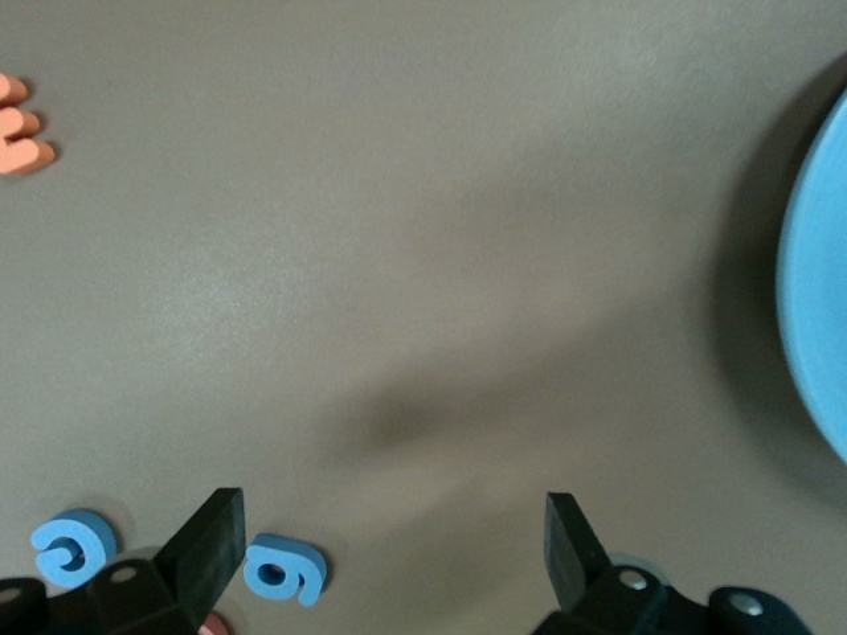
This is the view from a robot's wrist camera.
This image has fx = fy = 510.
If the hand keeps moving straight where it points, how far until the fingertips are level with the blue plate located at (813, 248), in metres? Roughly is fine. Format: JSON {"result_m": 0.01}
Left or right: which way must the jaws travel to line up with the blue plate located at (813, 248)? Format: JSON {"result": "right"}
